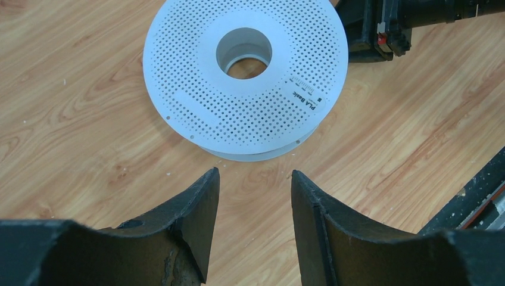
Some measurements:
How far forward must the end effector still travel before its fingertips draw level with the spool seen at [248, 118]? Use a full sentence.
The approach depth from the fingertips to the spool seen at [248, 118] is about 8.8 cm.

